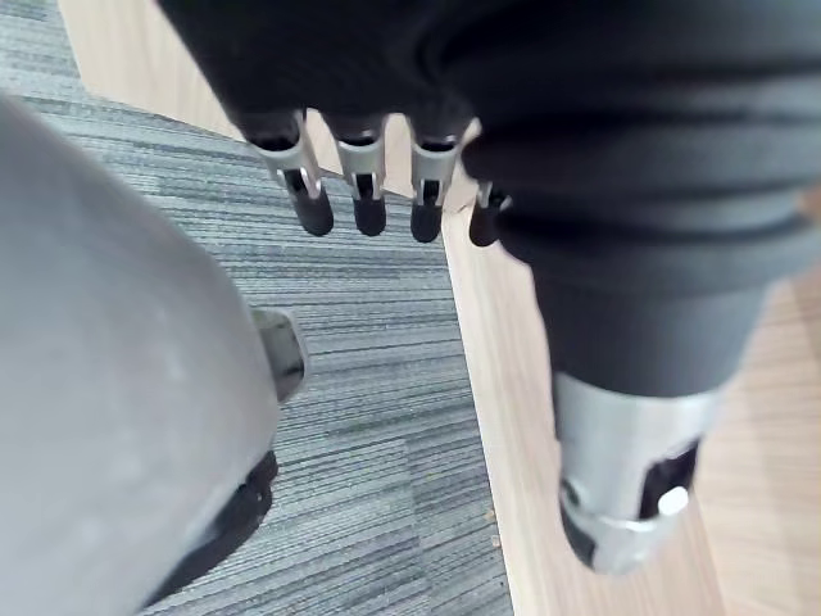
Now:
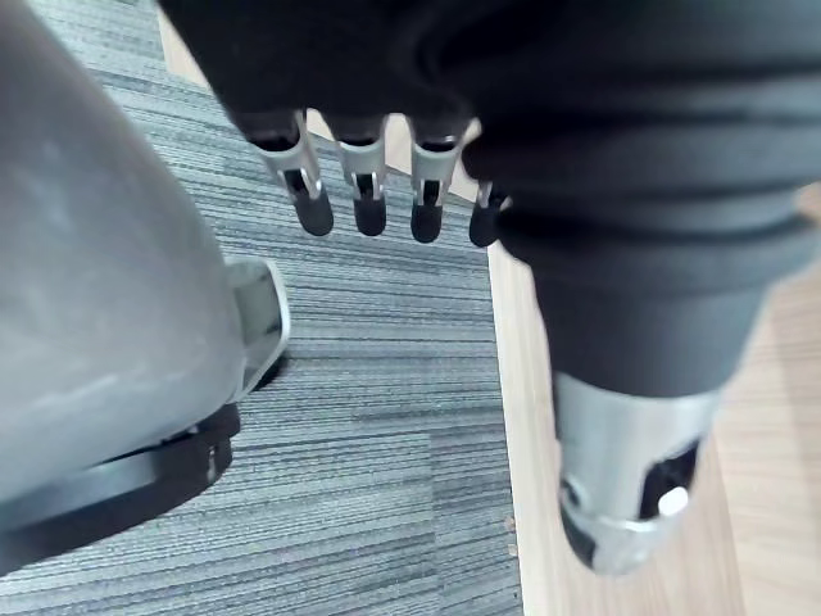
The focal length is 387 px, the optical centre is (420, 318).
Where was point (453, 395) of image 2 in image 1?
[425, 398]
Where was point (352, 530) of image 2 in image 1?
[335, 547]
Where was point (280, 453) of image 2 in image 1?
hidden
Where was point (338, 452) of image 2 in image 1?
[313, 471]
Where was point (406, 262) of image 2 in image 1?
[364, 269]
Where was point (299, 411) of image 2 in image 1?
hidden
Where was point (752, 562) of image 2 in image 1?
[716, 520]
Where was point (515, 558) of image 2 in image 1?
[498, 548]
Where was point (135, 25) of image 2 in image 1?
[44, 41]
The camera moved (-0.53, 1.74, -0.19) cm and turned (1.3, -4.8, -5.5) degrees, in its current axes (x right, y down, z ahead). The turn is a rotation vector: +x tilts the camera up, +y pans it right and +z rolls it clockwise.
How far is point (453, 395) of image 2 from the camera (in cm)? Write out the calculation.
Match in image 1: (425, 398)
Lens distortion: small
With the camera's turn undone = (425, 398) rotated by (-1.3, 4.8, 5.5) degrees = (449, 409)
Disparity in y = 409 - 395 = 14 px
Pixels from centre = 409 - 318 = 91 px
Depth = (focal length * move down - pixels from centre * move ahead) / disparity = (387 * 1.74 - 91 * (-0.19)) / 14 = (673.38 - (-17.29)) / 14 = 690.67 / 14 = 49.3 cm
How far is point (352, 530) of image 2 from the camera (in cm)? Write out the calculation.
Match in image 1: (335, 547)
Lens distortion: small
With the camera's turn undone = (335, 547) rotated by (-1.3, 4.8, 5.5) degrees = (346, 547)
Disparity in y = 547 - 530 = 17 px
Pixels from centre = 547 - 318 = 229 px
Depth = (focal length * move down - pixels from centre * move ahead) / disparity = (387 * 1.74 - 229 * (-0.19)) / 17 = (673.38 - (-43.51)) / 17 = 716.89 / 17 = 42.2 cm
